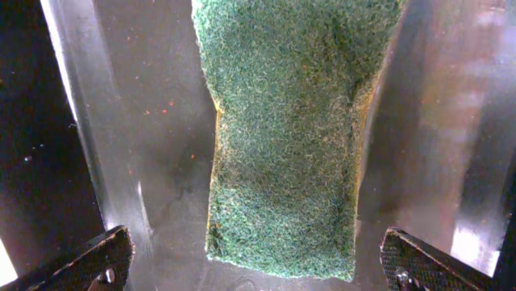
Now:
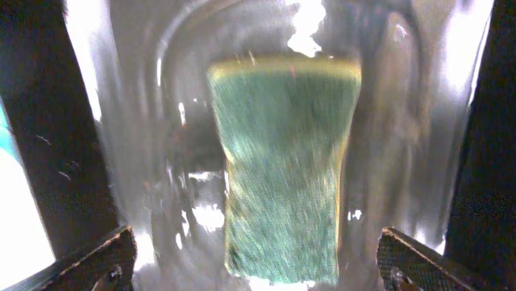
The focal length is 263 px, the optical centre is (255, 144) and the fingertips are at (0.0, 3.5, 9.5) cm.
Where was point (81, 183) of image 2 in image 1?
[48, 163]
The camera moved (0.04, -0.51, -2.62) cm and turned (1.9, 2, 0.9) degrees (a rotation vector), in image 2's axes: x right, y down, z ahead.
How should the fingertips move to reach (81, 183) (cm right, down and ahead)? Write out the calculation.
In image 1: (48, 163)
Lens distortion: small
With the camera's turn undone = (48, 163) rotated by (-1.9, -2, -0.9) degrees = (32, 176)
Disparity in x = 32 - 81 = -49 px
Pixels from centre = 32 - 255 = -223 px
Depth = (focal length * move right - pixels from centre * move ahead) / disparity = (263 * 0.04 - (-223) * (-2.62)) / (-49) = (10.52 - 584.26) / (-49) = -573.74 / (-49) = 11.7 cm
Right of the camera = (x - centre x) * depth / focal length = (81 - 255) * 11.7 / 263 = -7.7 cm
Down from the camera = (y - centre y) * depth / focal length = (183 - 144) * 11.7 / 263 = 1.7 cm
From the fingertips = (right, down, depth) - fingertips = (-7.7, 1.7, 11.7) - (0.0, 3.5, 9.5) = (-7.7, -1.8, 2.2) cm
Between the fingers? no
